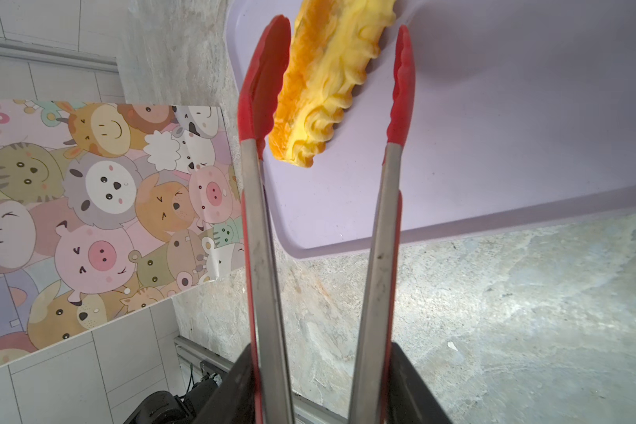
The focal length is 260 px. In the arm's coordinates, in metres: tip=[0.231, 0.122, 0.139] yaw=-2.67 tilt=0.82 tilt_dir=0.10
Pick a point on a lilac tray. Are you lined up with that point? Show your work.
Lilac tray: pixel (561, 125)
Going straight down, the gripper lands at: (447, 257)
Offset right in the image ≈ 0.049 m
Offset up in the image ≈ 0.081 m
Image right, in the arm's axes = (cos(yaw), sin(yaw)) = (cos(-2.67), sin(-2.67)) = (-0.891, -0.454)
Image up, in the arm's axes = (-sin(yaw), cos(yaw)) = (0.454, -0.891)
Move = offset right × image right + offset up × image up = 0.049 × (-0.891, -0.454) + 0.081 × (0.454, -0.891) = (-0.007, -0.094) m
Target = tip + move = (0.231, 0.122) + (-0.007, -0.094) = (0.224, 0.028) m
Distance to move = √((-0.007)² + (-0.094)²) = 0.094 m
Lined up (within 0.02 m)? 0.094 ≥ 0.02, so no
